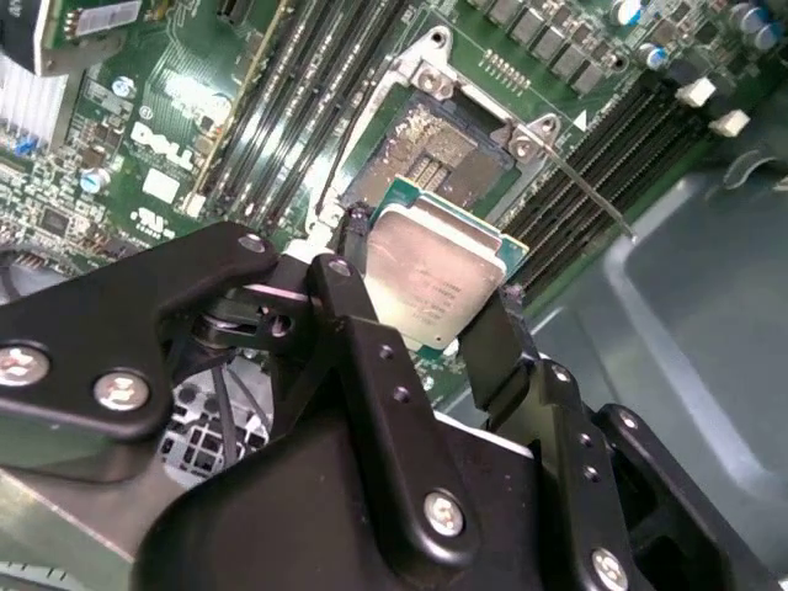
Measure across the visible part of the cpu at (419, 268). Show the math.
True span ≈ 4.1 cm
Endpoints: (368, 239), (483, 305)
Span in the image = √((483 − 368)² + (305 − 239)²) = 133 px
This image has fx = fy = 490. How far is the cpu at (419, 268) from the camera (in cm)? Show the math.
Distance = focal length × true span / span in the image = 490 × 4.1 / 133 = 15.1 cm
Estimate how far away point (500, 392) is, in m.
0.13
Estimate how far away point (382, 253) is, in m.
0.14
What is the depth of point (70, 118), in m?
0.20
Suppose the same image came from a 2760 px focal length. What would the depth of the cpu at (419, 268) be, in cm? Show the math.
Distance = focal length × true span / span in the image = 2760 × 4.1 / 133 = 85.1 cm
